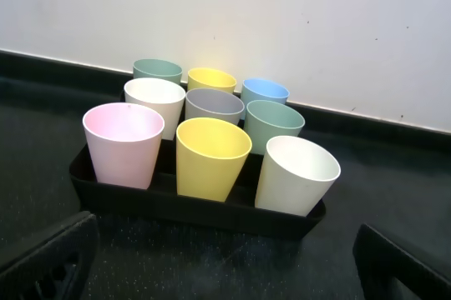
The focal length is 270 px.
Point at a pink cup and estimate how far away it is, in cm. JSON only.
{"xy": [124, 146], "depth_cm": 24.1}
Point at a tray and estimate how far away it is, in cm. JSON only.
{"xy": [159, 204], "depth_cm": 26.9}
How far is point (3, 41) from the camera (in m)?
0.45
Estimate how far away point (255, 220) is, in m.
0.28
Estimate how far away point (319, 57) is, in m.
0.48
